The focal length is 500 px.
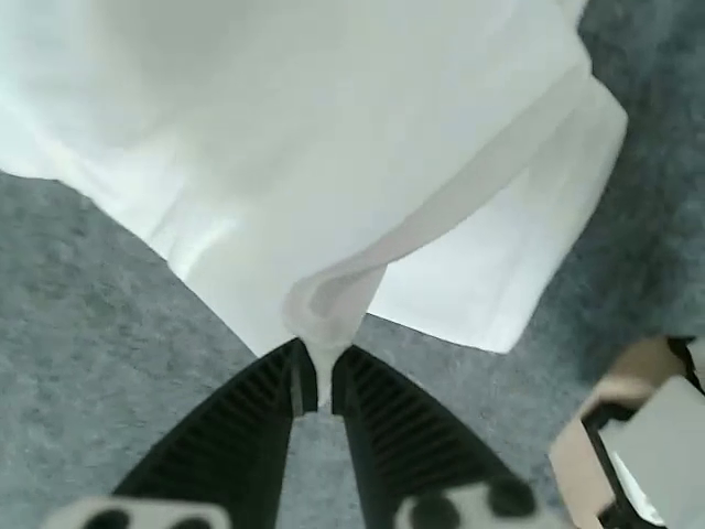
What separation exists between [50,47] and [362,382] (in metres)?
0.149

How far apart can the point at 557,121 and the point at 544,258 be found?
5.6cm

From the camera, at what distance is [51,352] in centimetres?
22.2

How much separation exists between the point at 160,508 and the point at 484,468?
5.1cm

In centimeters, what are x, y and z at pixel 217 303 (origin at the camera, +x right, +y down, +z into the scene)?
(-5.3, 1.5, 19.8)

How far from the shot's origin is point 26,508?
0.257m

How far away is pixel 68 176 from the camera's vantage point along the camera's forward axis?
7.11 inches

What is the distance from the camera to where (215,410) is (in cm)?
9.9

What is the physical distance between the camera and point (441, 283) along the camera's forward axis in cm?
20.9

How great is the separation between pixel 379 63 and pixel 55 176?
0.408 feet

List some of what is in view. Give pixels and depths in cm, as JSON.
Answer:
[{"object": "white shirt", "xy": [332, 198], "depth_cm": 18.0}]

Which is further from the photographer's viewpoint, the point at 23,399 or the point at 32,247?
the point at 23,399

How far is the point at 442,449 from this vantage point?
89 millimetres

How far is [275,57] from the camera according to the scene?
6.62 inches

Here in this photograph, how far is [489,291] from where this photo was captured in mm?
210

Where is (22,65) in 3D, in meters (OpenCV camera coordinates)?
(-0.108, -0.066, 0.163)

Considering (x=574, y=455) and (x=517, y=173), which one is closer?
(x=517, y=173)

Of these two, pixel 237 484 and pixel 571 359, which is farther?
pixel 571 359
